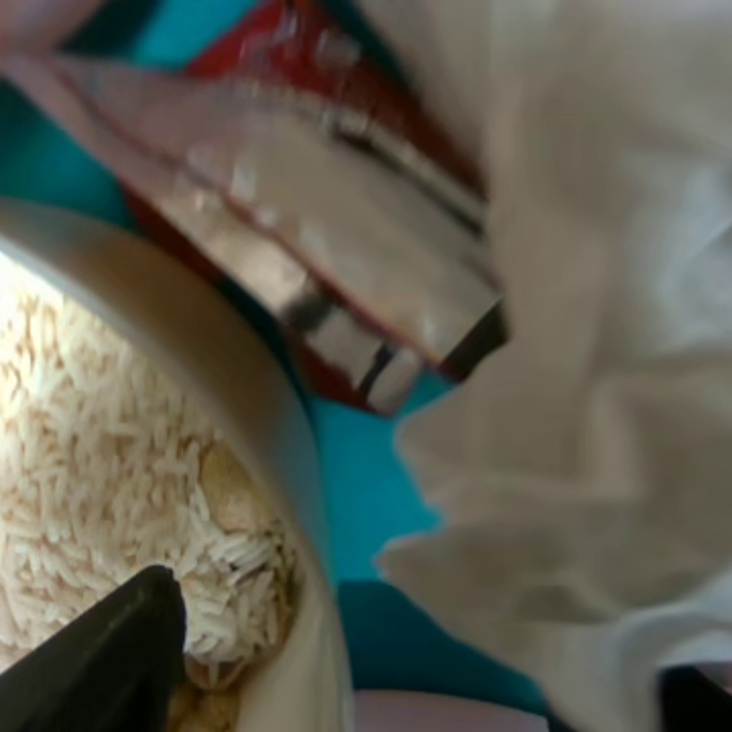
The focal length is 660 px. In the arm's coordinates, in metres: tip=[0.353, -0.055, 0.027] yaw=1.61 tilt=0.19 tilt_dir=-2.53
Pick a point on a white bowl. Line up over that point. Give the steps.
White bowl: at (293, 694)
Going straight down, the gripper lands at: (370, 518)
Gap right in the image ≈ -0.010 m
Gap up in the image ≈ -0.020 m
Image right, in the arm's axes = (cos(yaw), sin(yaw)) = (cos(1.61), sin(1.61)) = (-0.039, 0.999)
Image up, in the arm's axes = (-sin(yaw), cos(yaw)) = (-0.999, -0.039)
Move = gap right × image right + gap up × image up = -0.010 × (-0.039, 0.999) + (-0.020) × (-0.999, -0.039) = (0.020, -0.009) m
Goal = tip + move = (0.353, -0.055) + (0.020, -0.009) = (0.373, -0.064) m
Length of the move = √(0.020² + (-0.009)²) = 0.022 m
Lined up to begin with (within 0.02 m)? 0.022 ≥ 0.02, so no
